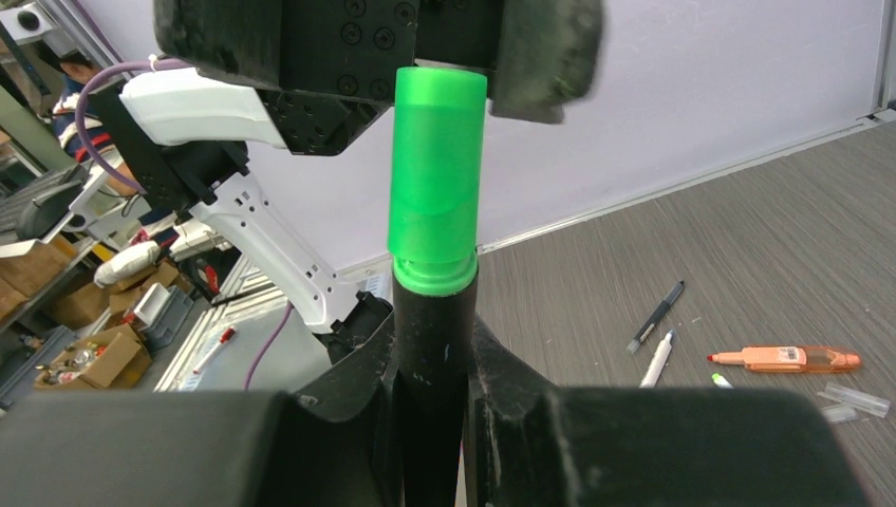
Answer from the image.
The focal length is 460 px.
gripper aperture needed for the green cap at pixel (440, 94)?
14 millimetres.

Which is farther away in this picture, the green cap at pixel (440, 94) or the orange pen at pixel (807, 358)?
The orange pen.

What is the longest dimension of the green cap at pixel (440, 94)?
36 millimetres.

